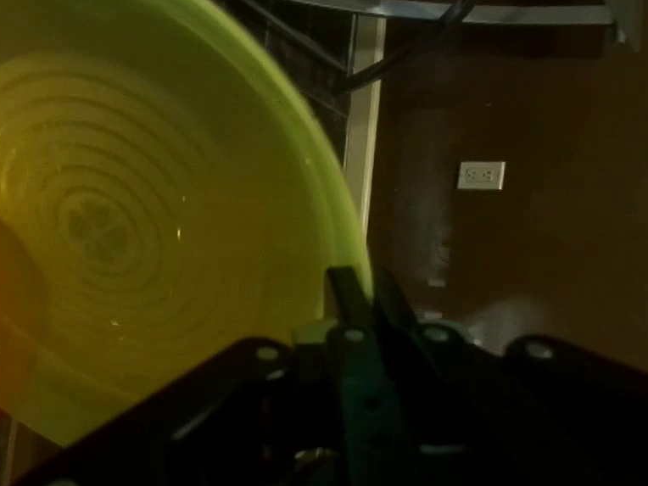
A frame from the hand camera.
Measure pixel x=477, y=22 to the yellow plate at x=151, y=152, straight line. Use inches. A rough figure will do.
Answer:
Taking depth into account, pixel x=477, y=22 and the yellow plate at x=151, y=152 are 54 in apart.
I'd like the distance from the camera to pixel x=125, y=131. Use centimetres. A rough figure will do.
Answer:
Pixel x=125, y=131 appears at a camera distance of 18 cm.
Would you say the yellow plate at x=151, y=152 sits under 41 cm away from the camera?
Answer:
yes
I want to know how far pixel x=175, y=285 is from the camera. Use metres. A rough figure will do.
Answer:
Pixel x=175, y=285 appears at a camera distance of 0.21 m.
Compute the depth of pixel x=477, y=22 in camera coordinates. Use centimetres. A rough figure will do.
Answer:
Relative to the camera, pixel x=477, y=22 sits at a depth of 142 cm.
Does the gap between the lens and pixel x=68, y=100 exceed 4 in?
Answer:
yes
